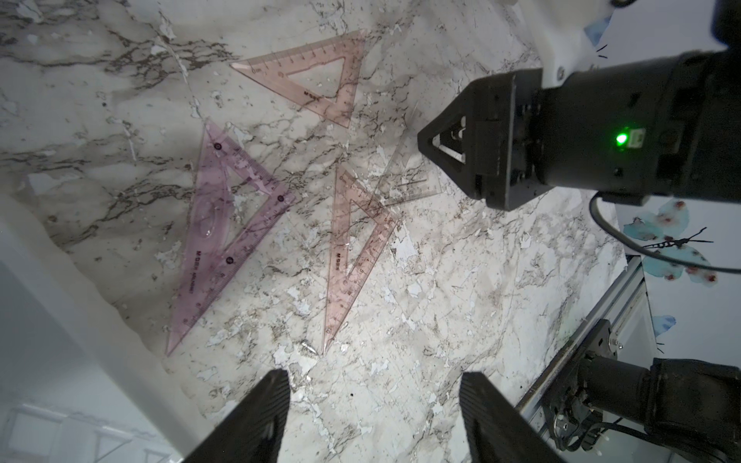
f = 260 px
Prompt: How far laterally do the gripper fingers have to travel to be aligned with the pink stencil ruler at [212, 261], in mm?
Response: 100 mm to the left

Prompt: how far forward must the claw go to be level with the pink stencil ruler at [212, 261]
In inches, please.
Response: 3.0 in

